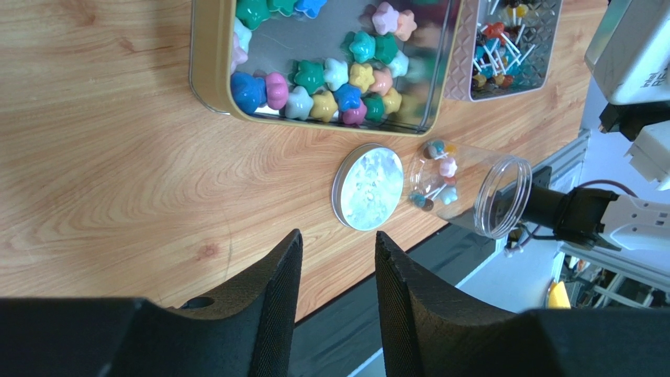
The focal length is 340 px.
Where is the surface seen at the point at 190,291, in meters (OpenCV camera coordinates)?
(-0.111, 0.074, 0.251)

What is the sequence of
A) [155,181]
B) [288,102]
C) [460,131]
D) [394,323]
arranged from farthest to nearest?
[460,131]
[288,102]
[155,181]
[394,323]

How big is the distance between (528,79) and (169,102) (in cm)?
41.7

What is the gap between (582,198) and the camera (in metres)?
0.50

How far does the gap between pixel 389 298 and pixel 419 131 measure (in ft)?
0.70

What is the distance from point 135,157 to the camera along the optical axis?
0.665 feet

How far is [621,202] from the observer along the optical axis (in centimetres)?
45.8

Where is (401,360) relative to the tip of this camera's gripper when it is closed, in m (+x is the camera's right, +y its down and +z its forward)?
(0.015, 0.021, -0.068)

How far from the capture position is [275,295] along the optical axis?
0.08 m

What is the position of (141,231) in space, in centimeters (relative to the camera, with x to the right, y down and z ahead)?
(-12.8, 2.5, 21.7)

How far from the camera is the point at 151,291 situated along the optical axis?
0.23 meters

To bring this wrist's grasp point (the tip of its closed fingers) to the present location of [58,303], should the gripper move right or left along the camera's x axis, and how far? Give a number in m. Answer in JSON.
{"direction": "left", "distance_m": 0.027}

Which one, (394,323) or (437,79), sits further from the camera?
(437,79)

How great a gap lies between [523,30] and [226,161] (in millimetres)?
398

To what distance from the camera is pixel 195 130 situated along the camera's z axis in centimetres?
22.0

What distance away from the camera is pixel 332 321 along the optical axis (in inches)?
14.31

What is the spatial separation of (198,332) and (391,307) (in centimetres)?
6.1

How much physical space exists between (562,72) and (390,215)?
1.394 ft

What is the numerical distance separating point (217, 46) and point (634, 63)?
0.558ft

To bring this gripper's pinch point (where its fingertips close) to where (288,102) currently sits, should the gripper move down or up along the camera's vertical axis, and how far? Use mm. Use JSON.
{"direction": "up", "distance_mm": 82}

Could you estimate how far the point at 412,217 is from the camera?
0.41 m

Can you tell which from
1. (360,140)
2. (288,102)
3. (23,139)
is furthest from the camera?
(360,140)

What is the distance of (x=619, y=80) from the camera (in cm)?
10.8

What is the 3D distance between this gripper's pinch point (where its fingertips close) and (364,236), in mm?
215

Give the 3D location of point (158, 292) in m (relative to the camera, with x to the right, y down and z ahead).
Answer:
(-0.127, 0.071, 0.236)

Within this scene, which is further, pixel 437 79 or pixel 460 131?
pixel 460 131

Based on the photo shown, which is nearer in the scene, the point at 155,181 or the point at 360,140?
the point at 155,181
